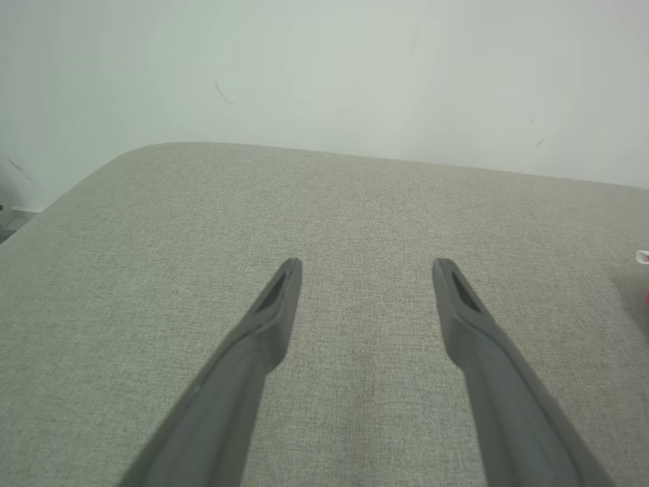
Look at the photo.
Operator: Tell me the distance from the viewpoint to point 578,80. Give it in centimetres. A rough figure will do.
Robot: Depth: 48 cm.
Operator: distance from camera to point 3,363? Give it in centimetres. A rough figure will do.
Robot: That's 20 cm.
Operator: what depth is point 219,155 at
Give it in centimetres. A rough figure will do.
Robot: 41 cm.
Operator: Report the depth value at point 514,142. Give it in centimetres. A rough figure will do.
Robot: It's 55 cm away.
